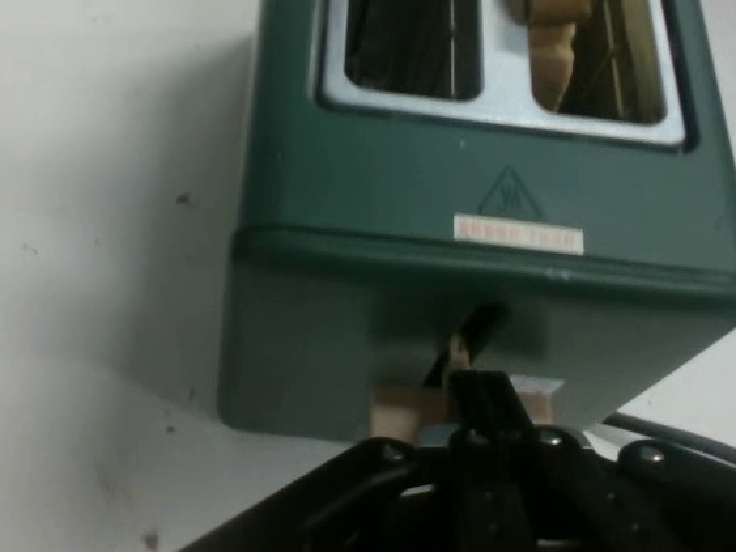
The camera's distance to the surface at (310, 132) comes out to 19.0 cm.
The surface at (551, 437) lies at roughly 14.1 cm from the camera.
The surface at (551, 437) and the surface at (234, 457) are 19.2 cm apart.
